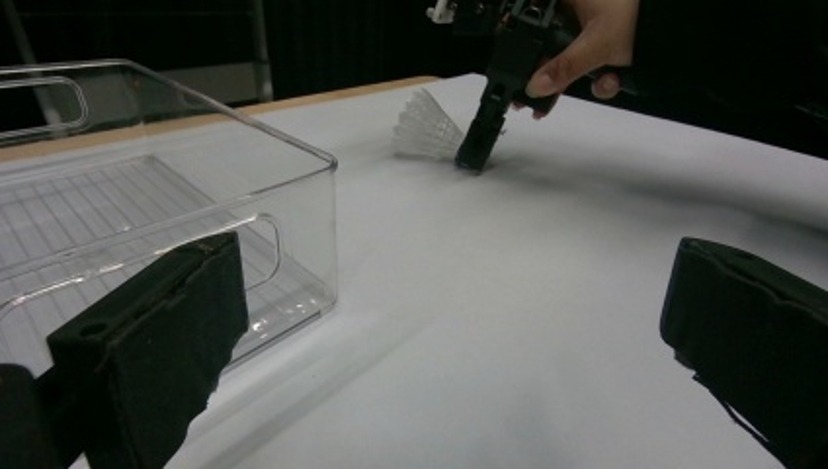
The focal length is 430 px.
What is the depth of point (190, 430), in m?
0.157
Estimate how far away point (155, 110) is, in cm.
31.0
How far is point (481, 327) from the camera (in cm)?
21.3
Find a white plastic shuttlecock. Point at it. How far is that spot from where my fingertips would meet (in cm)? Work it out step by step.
Where the fingertips would meet: at (450, 263), depth ≈ 11.4 cm
White plastic shuttlecock: at (426, 131), depth ≈ 37.5 cm
Ahead = object depth - fingertip depth = 37.5 - 11.4 = 26.1 cm
Right of the fingertips ≈ 0.1 cm
Down from the fingertips ≈ -9.9 cm
Straight-line distance = √(ahead² + right² + down²) = √(26.1² + 0.1² + (-9.9)²) = 27.9 cm
